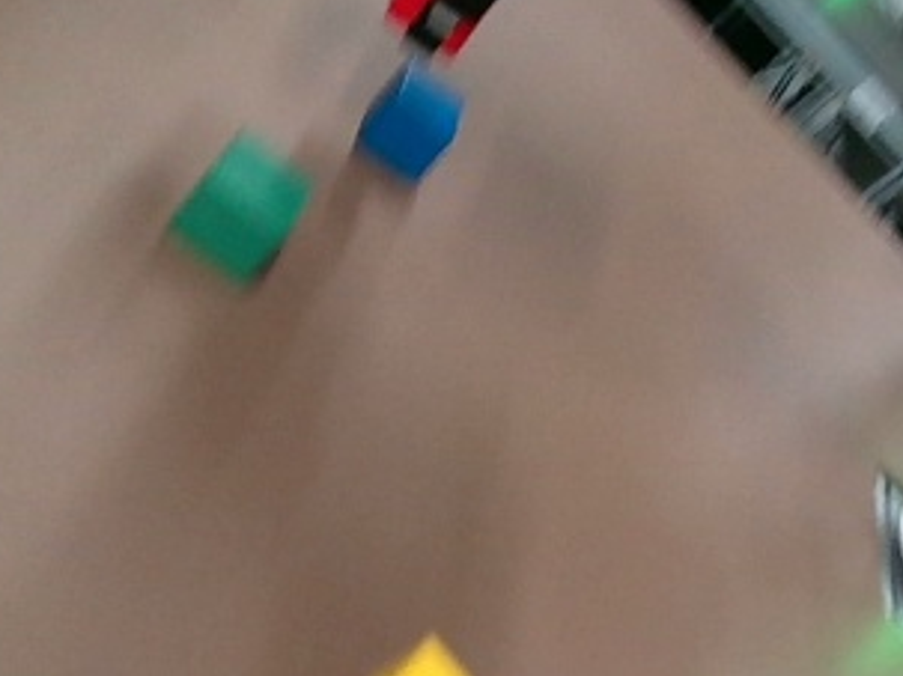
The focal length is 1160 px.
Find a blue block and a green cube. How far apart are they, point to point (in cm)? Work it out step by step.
Blue block: pixel (412, 126), depth ≈ 78.7 cm
Green cube: pixel (245, 203), depth ≈ 60.4 cm
Gap in the image plane ≈ 11.5 cm
Depth gap = 78.7 - 60.4 = 18.3 cm
Distance = sqrt(gap in the image plane^2 + depth gap^2) = sqrt(11.5^2 + 18.3^2) = 21.6 cm
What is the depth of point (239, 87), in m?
0.747
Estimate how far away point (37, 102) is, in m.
0.609
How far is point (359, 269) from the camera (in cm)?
72.7
